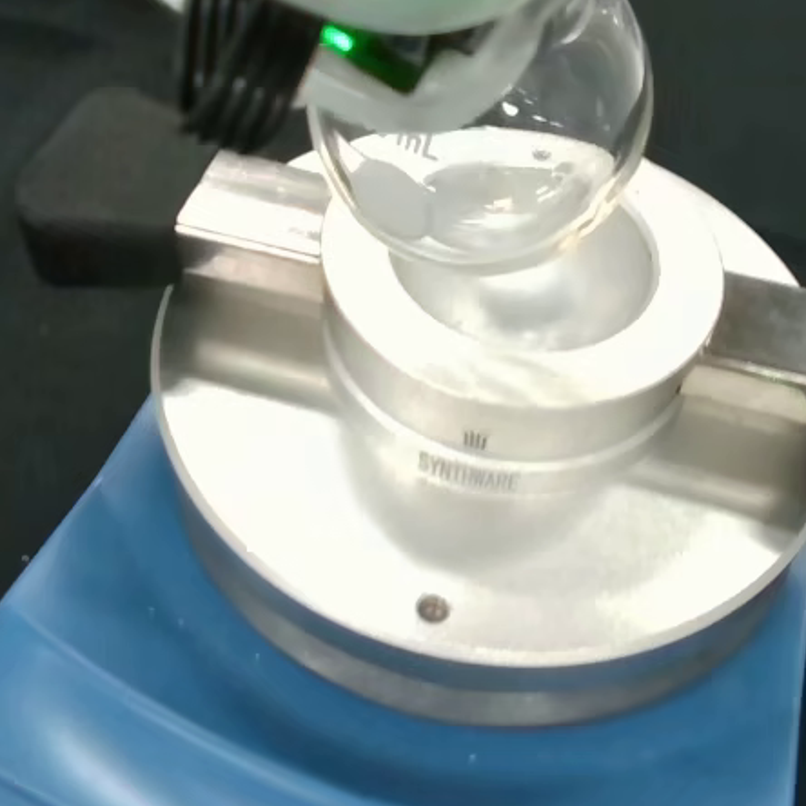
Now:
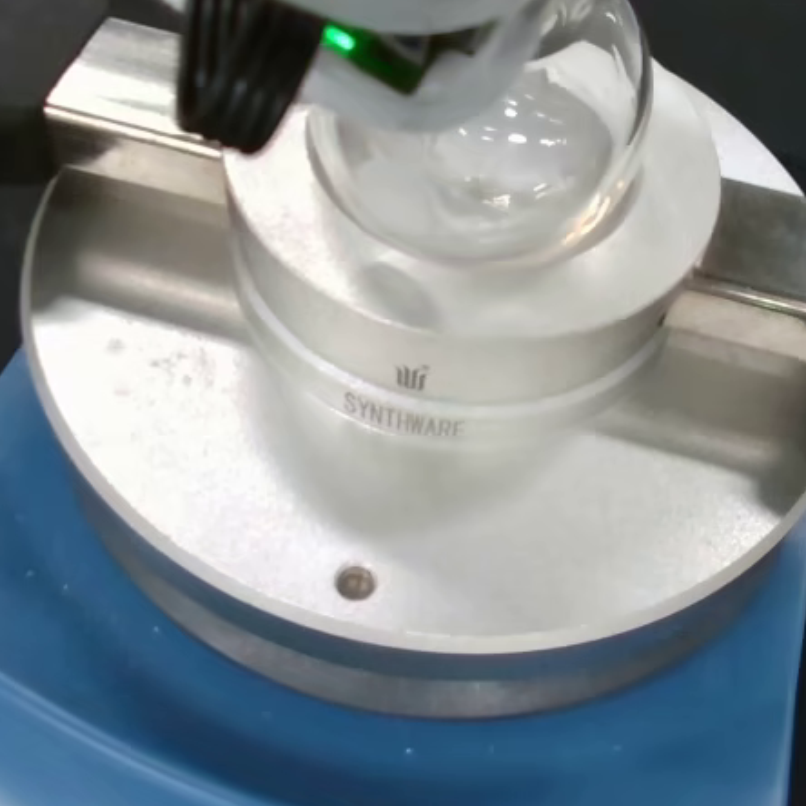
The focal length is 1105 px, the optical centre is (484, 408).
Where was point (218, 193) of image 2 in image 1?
[317, 292]
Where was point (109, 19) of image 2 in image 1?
[220, 151]
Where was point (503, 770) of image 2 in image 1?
[553, 771]
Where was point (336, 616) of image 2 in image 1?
[418, 637]
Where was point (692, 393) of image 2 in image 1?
[705, 449]
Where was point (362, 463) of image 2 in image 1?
[433, 511]
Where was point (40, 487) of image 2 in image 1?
[157, 536]
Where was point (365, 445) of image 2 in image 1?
[435, 496]
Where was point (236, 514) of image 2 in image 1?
[333, 553]
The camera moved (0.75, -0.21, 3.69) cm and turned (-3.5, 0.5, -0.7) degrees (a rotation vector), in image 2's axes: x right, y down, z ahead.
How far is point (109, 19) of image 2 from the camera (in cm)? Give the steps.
Match in image 1: (220, 151)
Lens distortion: small
Corrected for the turn = (220, 151) rotated by (3.5, -0.5, 0.7) degrees = (209, 75)
Parallax in x = 209 - 109 = 100 px
Pixels from centre = 209 - 484 = -275 px
Depth = (focal length * move right - pixels from centre * move ahead) / parallax = (1105 * 0.75 - (-275) * 3.69) / 100 = (828.75 - (-1014.75)) / 100 = 1843.5 / 100 = 18.4 cm
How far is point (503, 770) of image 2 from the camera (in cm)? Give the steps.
Match in image 1: (553, 771)
Lens distortion: small
Corrected for the turn = (553, 771) rotated by (3.5, -0.5, 0.7) degrees = (538, 698)
Parallax in y = 698 - 770 = -72 px
Pixels from centre = 698 - 408 = 290 px
Depth = (focal length * move down - pixels from centre * move ahead) / parallax = (1105 * (-0.21) - 290 * 3.69) / (-72) = (-232.05 - 1070.1) / (-72) = -1302.15 / (-72) = 18.1 cm
